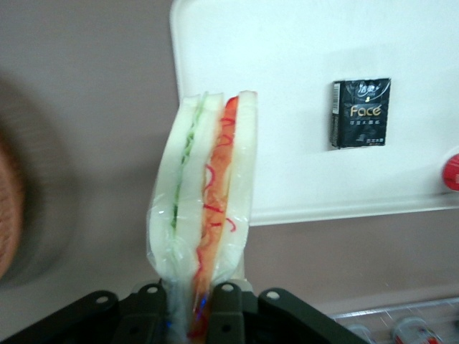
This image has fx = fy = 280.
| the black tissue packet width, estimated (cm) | 5.7 |
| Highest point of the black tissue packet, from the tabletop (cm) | 3.0 |
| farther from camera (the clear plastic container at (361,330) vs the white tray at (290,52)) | clear plastic container |
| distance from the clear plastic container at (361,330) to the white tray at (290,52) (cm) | 38.6 |
